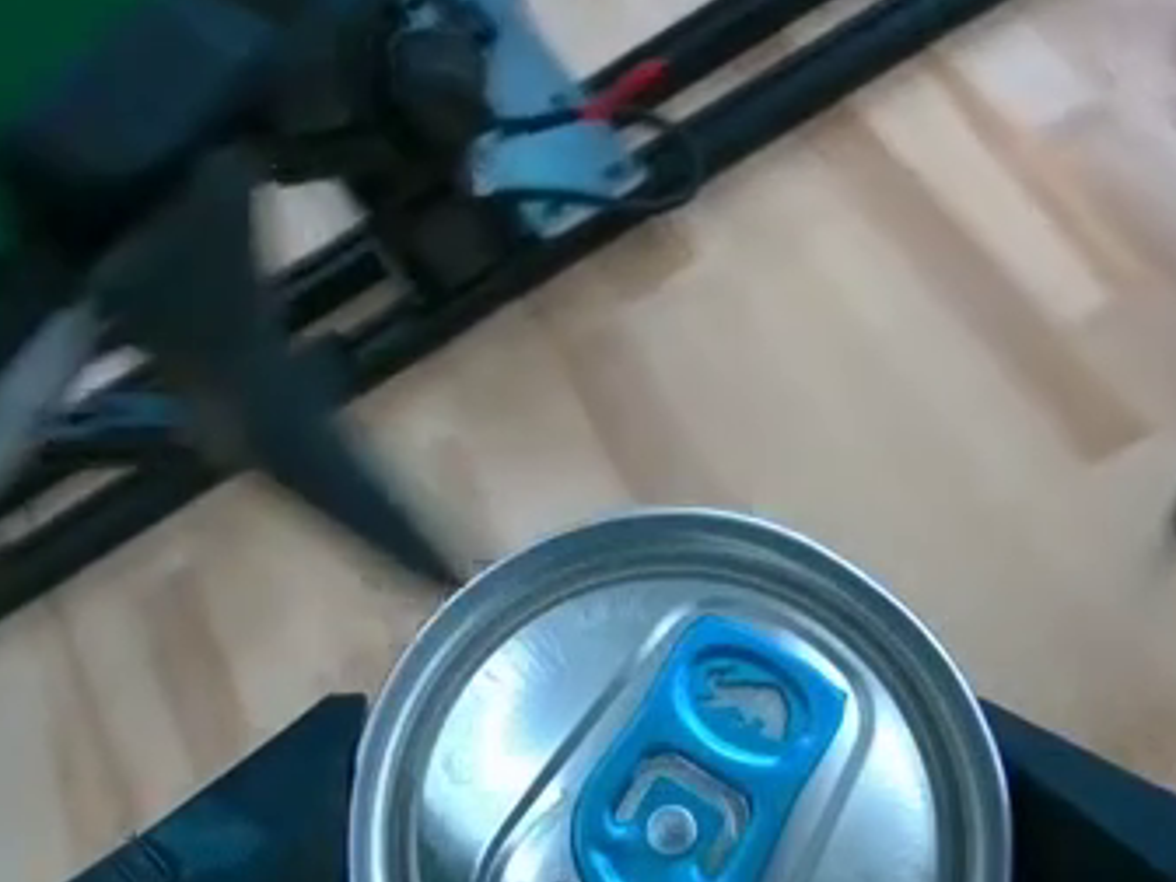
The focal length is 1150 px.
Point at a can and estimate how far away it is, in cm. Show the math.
Location: (680, 813)
Opposite edges: (351, 852), (1009, 852)
Size in pixels = 1009 - 351 = 658 px
Physical size ~ 5.0 cm
Distance = focal length * physical size / size in pixels = 1150 * 5.0 / 658 = 8.7 cm
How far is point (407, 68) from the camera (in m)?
0.40
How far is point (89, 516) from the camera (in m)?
0.53
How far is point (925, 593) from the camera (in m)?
0.40
